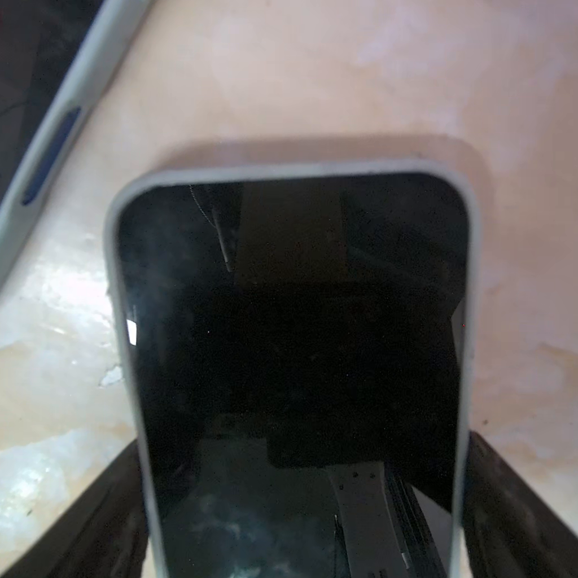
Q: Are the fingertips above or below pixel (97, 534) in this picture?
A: In the picture, the fingertips are above pixel (97, 534).
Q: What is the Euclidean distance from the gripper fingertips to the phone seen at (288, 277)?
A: The fingertips are 4.6 cm from the phone seen at (288, 277).
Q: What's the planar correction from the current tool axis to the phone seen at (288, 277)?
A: In the end effector's frame, pointing the fingers straight at the phone seen at (288, 277) calls for a shift of 0.2 cm left and 4.5 cm up.
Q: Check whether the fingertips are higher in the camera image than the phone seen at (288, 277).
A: No.
